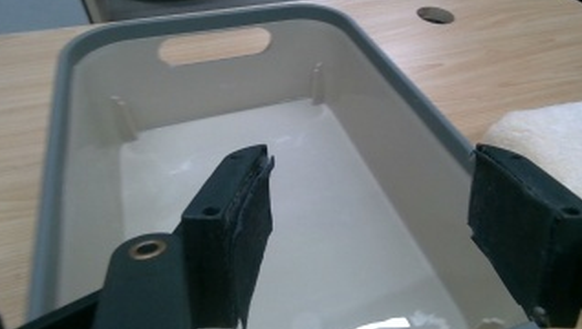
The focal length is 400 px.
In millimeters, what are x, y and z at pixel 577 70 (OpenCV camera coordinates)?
(320, -105, 409)

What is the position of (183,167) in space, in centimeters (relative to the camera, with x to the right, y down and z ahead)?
(-7.8, 0.2, 30.5)

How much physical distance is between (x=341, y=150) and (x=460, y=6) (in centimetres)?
34.4

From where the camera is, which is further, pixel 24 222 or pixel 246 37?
pixel 246 37

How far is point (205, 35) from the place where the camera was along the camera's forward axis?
1.447 ft

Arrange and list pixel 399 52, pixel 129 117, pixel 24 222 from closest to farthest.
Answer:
pixel 24 222, pixel 129 117, pixel 399 52

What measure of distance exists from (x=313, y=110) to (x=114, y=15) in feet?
5.27

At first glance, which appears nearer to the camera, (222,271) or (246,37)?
(222,271)

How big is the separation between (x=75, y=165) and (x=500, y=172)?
19.6 centimetres

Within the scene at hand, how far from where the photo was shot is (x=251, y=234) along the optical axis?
0.275 ft

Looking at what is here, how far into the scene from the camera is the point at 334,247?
0.26 m

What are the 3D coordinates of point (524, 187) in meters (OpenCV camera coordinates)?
(0.046, 0.005, 0.075)

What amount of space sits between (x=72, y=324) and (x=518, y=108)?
39.7cm

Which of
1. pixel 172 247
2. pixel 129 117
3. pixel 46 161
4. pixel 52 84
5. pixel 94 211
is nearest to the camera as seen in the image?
pixel 172 247

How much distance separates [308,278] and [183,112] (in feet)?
0.57

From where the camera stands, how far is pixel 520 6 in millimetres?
519

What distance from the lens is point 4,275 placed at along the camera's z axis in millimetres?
249

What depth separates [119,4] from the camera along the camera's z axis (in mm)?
1730

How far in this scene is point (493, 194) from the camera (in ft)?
0.28

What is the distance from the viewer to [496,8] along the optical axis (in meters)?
0.51

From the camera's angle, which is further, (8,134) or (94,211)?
(8,134)

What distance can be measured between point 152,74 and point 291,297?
18.9 cm

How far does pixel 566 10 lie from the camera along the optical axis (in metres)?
0.52
